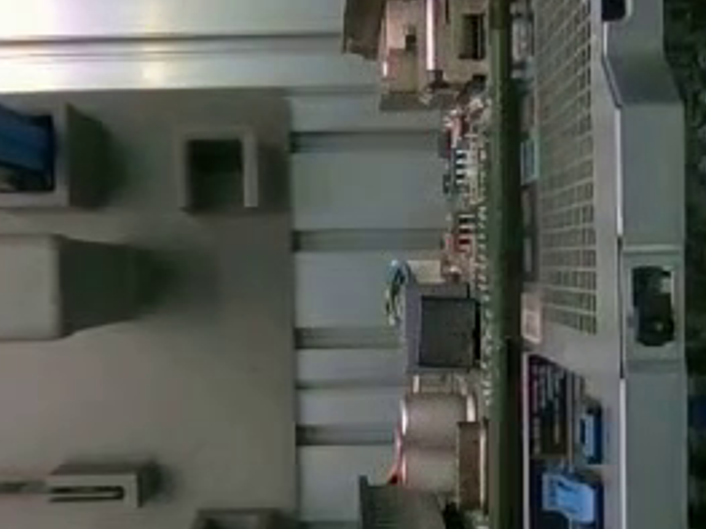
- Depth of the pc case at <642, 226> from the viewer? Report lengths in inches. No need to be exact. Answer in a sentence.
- Measured from the camera, the pc case at <642, 226> is 10 inches away.
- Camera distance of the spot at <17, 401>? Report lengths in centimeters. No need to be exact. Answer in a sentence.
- Measured from the camera, the spot at <17, 401> is 43 centimeters away.
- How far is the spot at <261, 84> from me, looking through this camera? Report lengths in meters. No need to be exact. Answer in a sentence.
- The spot at <261, 84> appears at a camera distance of 0.43 meters.
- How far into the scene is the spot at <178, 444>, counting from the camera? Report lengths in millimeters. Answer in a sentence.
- Relative to the camera, the spot at <178, 444> sits at a depth of 426 millimeters.
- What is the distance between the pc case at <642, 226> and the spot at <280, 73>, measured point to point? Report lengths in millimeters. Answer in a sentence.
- A string stretched from the pc case at <642, 226> to the spot at <280, 73> would measure 207 millimeters.
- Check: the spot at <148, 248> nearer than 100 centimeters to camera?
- yes
